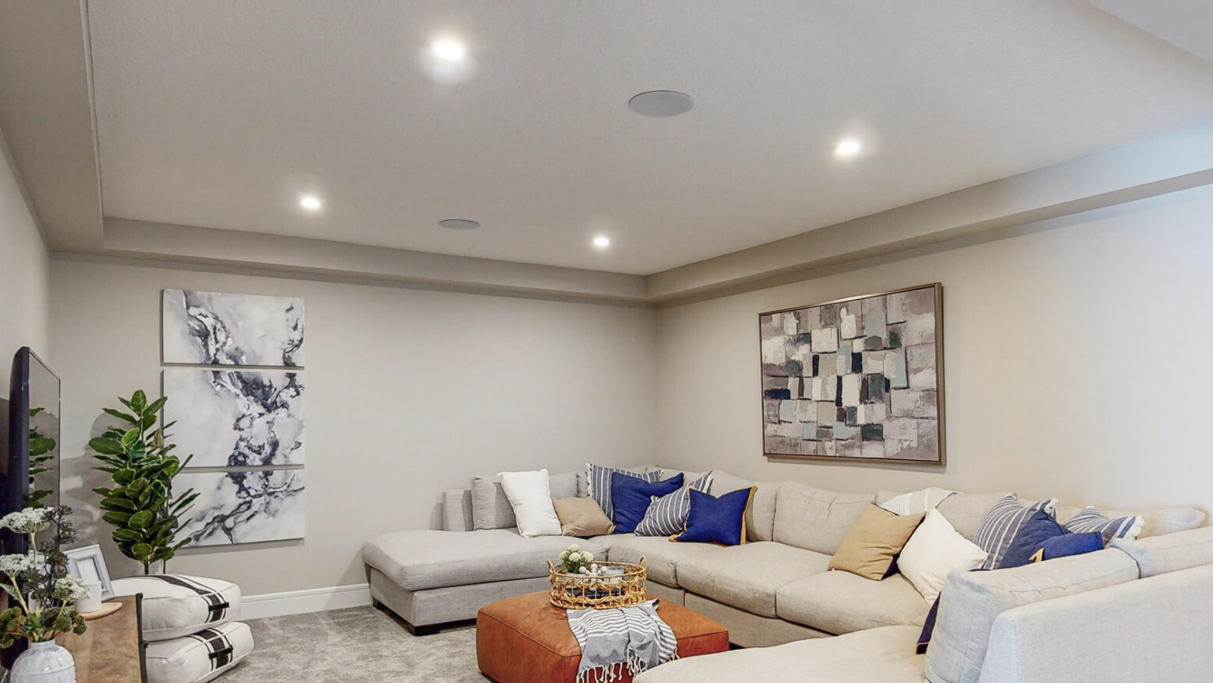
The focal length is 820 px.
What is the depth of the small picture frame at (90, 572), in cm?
362.1
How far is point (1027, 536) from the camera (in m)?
3.13
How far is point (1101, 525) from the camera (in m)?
3.34
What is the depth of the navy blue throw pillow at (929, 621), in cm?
281.2
